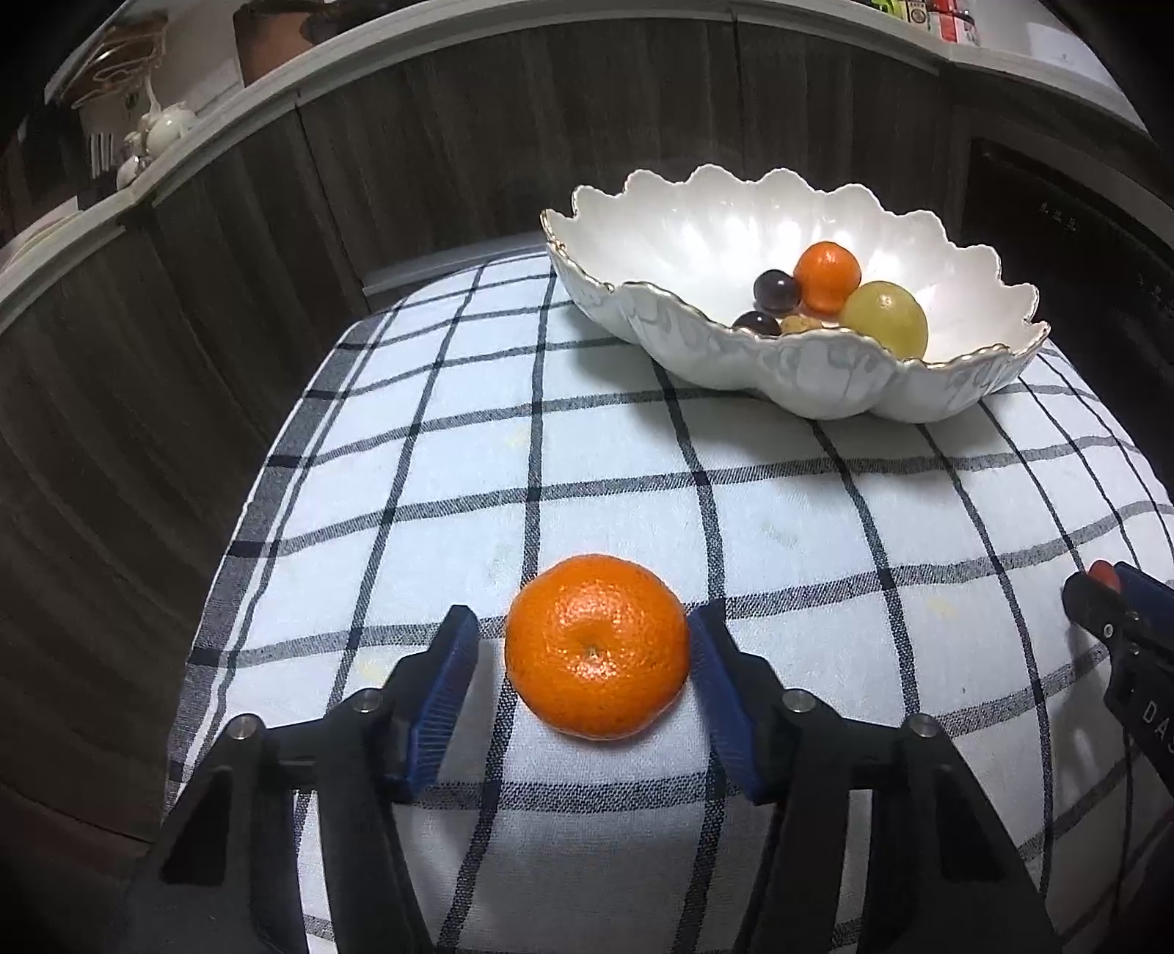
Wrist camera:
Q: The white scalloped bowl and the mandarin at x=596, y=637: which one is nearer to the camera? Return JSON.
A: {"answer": "mandarin"}
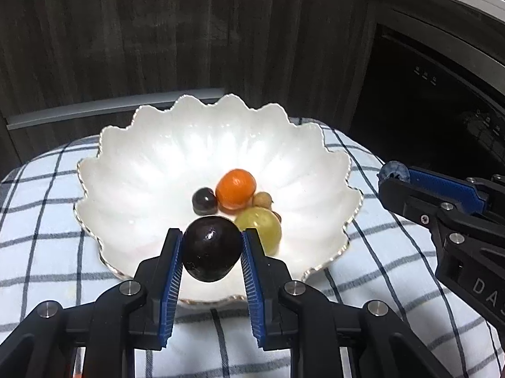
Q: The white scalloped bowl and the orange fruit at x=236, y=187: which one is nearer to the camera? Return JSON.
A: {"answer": "orange fruit"}
